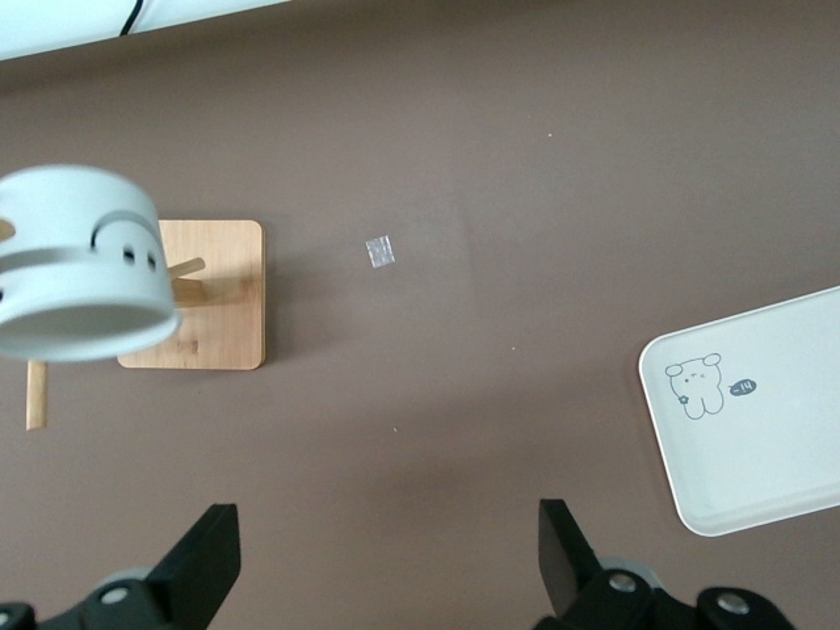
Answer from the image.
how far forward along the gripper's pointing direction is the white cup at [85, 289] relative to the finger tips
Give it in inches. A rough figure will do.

Approx. 4 inches.

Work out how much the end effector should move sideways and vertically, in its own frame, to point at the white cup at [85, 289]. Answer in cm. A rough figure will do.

Shift 17 centimetres left and 7 centimetres up.

